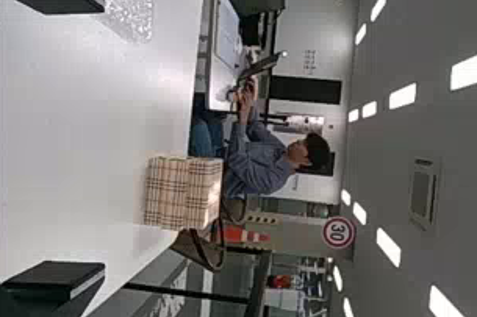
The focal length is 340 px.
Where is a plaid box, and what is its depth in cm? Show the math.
Position in the image: (182, 206)
Endpoints: (180, 229), (186, 159)
Apparent span = sqrt((186 - 180)^2 + (229 - 159)^2) = 70 px
True span: about 10.3 cm
Distance = focal length * true span / apparent span = 340 * 10.3 / 70 = 50.0 cm
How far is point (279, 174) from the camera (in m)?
2.008
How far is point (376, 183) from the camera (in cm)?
652.2
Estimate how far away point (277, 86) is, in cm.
1098.4
